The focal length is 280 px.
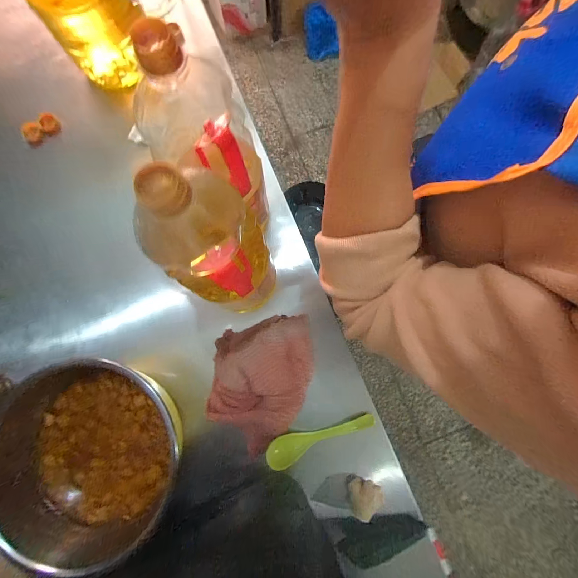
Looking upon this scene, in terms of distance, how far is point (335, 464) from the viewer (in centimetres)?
45.0

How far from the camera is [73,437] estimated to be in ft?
1.355

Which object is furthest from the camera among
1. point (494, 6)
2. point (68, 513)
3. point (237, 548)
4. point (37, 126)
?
point (494, 6)

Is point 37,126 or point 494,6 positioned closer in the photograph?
point 37,126

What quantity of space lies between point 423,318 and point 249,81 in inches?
76.14

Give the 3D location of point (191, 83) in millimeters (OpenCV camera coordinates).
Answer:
(-89, -187, 252)

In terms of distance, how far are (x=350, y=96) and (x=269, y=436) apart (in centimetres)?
42.3

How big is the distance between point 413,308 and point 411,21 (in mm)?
167

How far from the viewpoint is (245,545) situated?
0.927 ft

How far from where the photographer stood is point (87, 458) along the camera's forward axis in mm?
414

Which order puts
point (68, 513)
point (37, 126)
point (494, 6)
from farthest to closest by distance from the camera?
point (494, 6) > point (37, 126) > point (68, 513)

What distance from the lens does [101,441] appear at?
16.44 inches

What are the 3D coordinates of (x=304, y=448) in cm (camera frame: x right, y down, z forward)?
(2.3, 24.0, 41.5)

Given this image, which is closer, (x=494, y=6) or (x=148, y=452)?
(x=148, y=452)

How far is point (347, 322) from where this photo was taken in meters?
0.252

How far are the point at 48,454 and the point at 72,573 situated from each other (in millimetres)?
153

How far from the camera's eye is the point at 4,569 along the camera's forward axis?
0.361 meters

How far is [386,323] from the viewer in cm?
22.3

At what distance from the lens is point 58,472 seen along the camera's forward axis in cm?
40.5

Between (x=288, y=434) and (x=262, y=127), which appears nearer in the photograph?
(x=288, y=434)

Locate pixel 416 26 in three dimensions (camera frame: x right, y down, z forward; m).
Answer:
(0.065, -0.135, 0.142)

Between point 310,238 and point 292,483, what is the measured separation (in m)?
1.102

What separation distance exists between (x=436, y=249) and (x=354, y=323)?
0.309 ft
